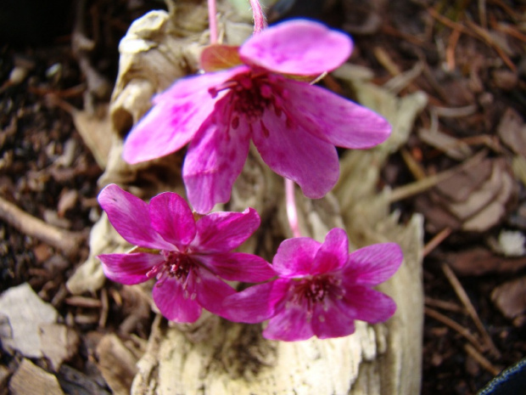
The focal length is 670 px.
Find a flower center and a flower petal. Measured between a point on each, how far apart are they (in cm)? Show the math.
Flower center: at (251, 96), depth ≈ 8.0 cm
Flower petal: at (175, 117), depth ≈ 7.6 cm
Offset in the image plane ≈ 0.9 cm
Depth offset = 8.0 - 7.6 = 0.4 cm
Distance = √(offset in the image plane² + depth offset²) = √(0.9² + 0.4²) = 1.0 cm
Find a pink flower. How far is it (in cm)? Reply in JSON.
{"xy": [260, 116], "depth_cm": 8.1}
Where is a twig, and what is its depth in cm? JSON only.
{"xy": [433, 179], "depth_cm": 12.0}
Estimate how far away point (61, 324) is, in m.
0.096
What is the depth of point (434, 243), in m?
0.114
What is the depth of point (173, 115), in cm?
7.5
